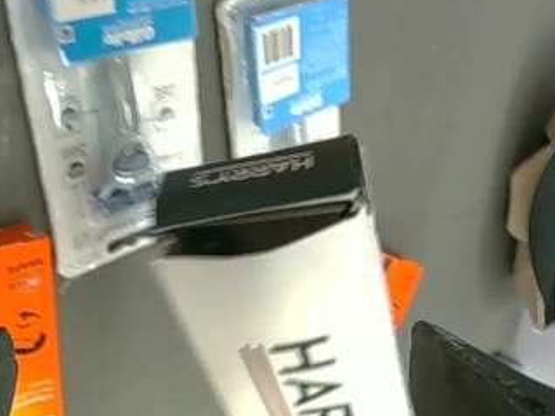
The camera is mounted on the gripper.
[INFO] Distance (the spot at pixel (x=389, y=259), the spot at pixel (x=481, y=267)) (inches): 9.0
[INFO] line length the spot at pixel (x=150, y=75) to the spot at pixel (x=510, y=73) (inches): 16.6
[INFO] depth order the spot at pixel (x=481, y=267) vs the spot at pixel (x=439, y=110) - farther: spot at pixel (x=481, y=267)
